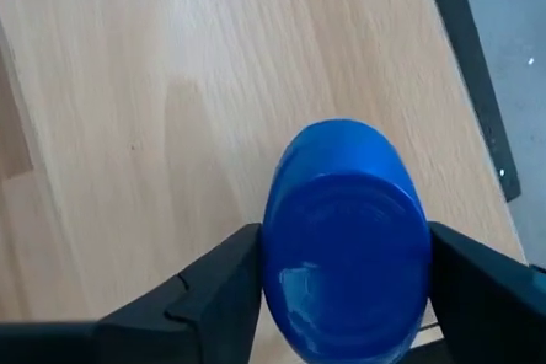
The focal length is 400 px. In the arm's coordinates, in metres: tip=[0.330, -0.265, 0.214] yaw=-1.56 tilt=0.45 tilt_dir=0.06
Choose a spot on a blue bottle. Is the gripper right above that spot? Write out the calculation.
Blue bottle: at (344, 247)
Going straight down, the gripper lands at: (347, 238)
Offset right in the image ≈ -0.002 m
Offset up in the image ≈ -0.001 m
Image right, in the arm's axes = (cos(yaw), sin(yaw)) = (cos(-1.56), sin(-1.56)) = (0.011, -1.000)
Image up, in the arm's axes = (-sin(yaw), cos(yaw)) = (1.000, 0.011)
Move = offset right × image right + offset up × image up = -0.002 × (0.011, -1.000) + (-0.001) × (1.000, 0.011) = (-0.001, 0.002) m
Goal = tip + move = (0.330, -0.265) + (-0.001, 0.002) = (0.329, -0.263) m
Distance to move = √((-0.001)² + 0.002²) = 0.002 m
Lined up (within 0.02 m)? 0.002 < 0.02, so yes
